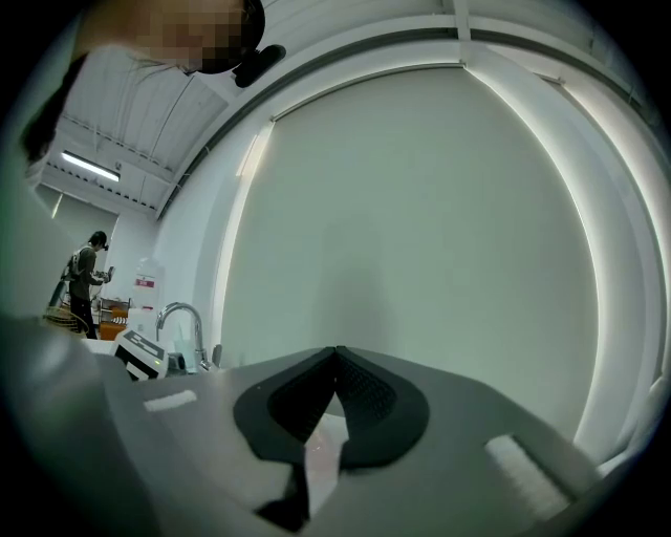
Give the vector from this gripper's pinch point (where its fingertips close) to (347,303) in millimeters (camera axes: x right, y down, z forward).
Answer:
(38, 47, 340)

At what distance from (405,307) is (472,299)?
0.574ft

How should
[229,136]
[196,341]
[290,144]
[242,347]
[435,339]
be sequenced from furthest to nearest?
1. [229,136]
2. [290,144]
3. [242,347]
4. [196,341]
5. [435,339]

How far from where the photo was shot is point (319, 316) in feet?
1.55

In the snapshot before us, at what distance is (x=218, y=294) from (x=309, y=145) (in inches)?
35.30

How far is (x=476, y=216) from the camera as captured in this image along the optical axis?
348 millimetres

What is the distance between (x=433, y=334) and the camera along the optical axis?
1.118 feet

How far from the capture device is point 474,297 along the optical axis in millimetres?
319

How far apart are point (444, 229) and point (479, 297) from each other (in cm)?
20.3

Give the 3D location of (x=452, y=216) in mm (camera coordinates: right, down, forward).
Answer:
(326, -147, 377)

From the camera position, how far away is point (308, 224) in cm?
56.9

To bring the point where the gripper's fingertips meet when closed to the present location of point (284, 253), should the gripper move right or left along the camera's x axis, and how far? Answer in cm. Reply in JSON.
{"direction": "left", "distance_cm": 19.3}

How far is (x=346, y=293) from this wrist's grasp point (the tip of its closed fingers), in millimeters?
351

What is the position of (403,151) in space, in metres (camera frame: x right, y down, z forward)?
(0.244, -0.433, 0.480)

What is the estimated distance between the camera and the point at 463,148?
387mm

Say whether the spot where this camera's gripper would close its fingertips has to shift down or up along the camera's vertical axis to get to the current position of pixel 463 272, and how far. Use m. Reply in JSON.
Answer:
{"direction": "up", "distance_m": 0.044}

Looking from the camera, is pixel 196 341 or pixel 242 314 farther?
pixel 242 314

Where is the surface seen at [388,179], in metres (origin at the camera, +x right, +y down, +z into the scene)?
(0.174, -0.301, 0.480)

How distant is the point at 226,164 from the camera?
31.09 inches

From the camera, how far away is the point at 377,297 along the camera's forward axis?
41.7 centimetres

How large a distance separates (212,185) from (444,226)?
126.1cm

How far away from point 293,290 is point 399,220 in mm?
412

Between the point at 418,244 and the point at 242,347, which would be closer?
the point at 418,244

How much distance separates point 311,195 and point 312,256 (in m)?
0.26

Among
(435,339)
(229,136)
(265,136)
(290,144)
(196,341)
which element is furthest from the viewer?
(229,136)

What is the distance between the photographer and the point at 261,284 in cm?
60.3

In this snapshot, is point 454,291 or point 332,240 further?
point 332,240
